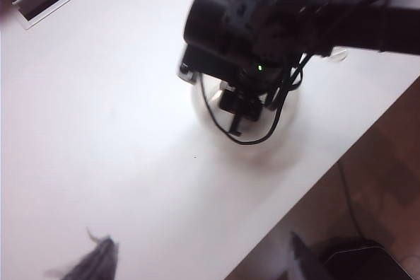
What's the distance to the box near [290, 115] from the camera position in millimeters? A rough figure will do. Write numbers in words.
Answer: five hundred twenty-two millimetres
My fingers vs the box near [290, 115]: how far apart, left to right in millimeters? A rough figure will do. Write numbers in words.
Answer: one hundred millimetres right
